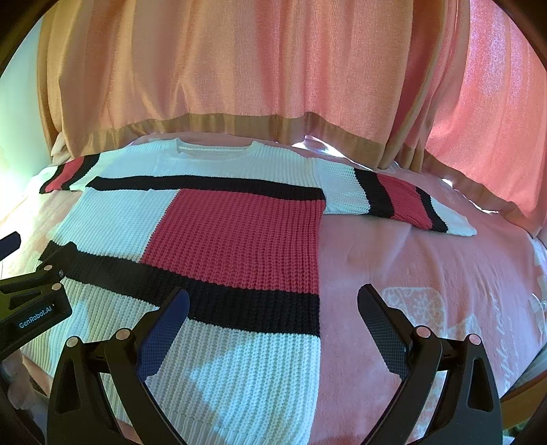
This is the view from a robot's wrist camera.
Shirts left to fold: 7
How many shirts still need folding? 7 shirts
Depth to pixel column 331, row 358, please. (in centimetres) 17.7 cm
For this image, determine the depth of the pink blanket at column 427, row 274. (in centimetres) 26.1 cm
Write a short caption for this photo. Color-block long-sleeve top on pink fabric
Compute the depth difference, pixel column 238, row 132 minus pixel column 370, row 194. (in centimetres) 13.3 cm
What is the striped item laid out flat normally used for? It is worn on the upper body as clothing.
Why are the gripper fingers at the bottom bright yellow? They aren't yellow; they're black.
